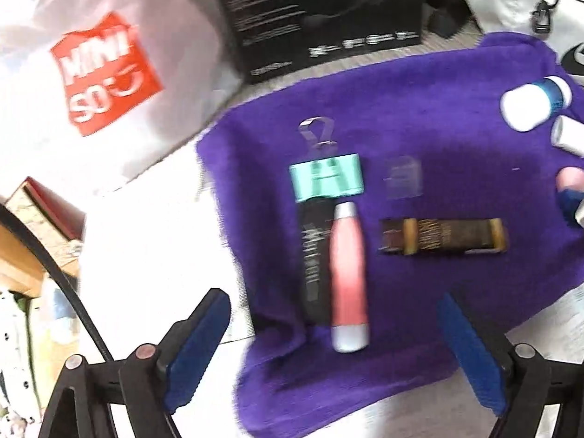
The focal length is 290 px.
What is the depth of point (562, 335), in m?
0.128
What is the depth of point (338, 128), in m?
0.222
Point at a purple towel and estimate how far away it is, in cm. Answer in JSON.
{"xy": [431, 108], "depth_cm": 22.3}
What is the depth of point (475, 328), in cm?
7.8
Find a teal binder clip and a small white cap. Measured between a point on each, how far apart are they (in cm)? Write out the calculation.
Teal binder clip: pixel (330, 175), depth ~ 18.5 cm
Small white cap: pixel (348, 338), depth ~ 13.8 cm
Offset across the image ~ 9.0 cm
Depth offset = 18.5 - 13.8 = 4.7 cm
Distance = sqrt(offset across the image**2 + depth offset**2) = sqrt(9.0**2 + 4.7**2) = 10.2 cm
